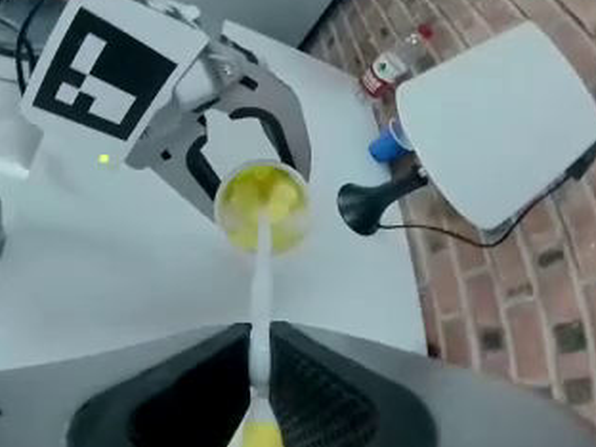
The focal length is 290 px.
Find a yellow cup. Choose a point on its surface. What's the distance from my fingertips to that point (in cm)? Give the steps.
Where the fingertips would meet: pixel (245, 319), depth ≈ 10.7 cm
Yellow cup: pixel (272, 190), depth ≈ 21.9 cm
Ahead = object depth − fingertip depth = 21.9 − 10.7 = 11.2 cm
Right of the fingertips ≈ 1.3 cm
Down from the fingertips ≈ -4.8 cm
Straight-line distance = √(ahead² + right² + down²) = √(11.2² + 1.3² + (-4.8)²) = 12.3 cm
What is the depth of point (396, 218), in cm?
52.4
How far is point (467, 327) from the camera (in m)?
0.38
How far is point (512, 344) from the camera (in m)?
0.31
